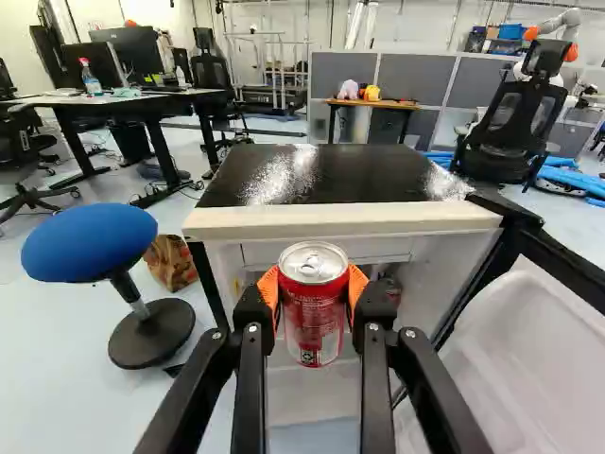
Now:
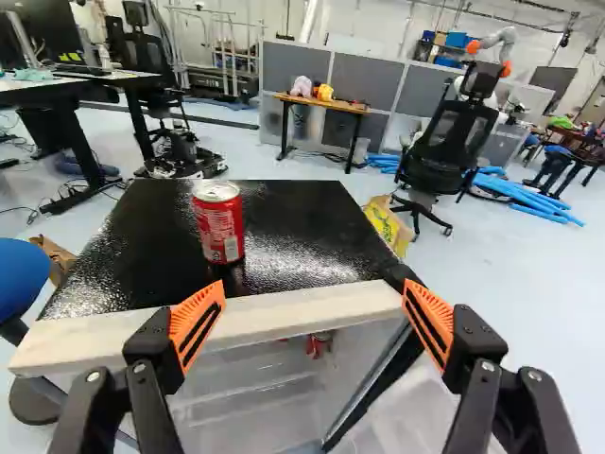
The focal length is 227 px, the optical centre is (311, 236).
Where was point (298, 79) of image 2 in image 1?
[345, 83]
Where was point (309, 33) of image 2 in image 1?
[355, 41]
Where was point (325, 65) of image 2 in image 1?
[372, 67]
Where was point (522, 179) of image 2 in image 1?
[598, 173]
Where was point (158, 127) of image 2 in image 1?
[220, 138]
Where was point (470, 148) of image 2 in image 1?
[537, 131]
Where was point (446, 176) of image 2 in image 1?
[510, 162]
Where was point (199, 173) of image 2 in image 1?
hidden
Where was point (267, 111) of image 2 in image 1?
[313, 117]
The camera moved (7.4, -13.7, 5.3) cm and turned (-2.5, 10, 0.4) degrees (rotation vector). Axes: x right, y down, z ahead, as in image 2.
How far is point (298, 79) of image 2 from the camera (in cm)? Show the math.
Same point in image 1: (345, 83)
Lens distortion: small
Corrected for the turn = (345, 83) rotated by (2.5, -10, -0.4) degrees = (304, 70)
Shift in y = 70 − 79 = -9 px, too small to triangulate
Estimated depth ≈ 241.9 cm
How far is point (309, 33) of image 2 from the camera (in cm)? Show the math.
Same point in image 1: (355, 41)
Lens distortion: small
Corrected for the turn = (355, 41) rotated by (2.5, -10, -0.4) degrees = (314, 27)
Shift in y = 27 − 33 = -6 px, too small to triangulate
Estimated depth ≈ 288.9 cm
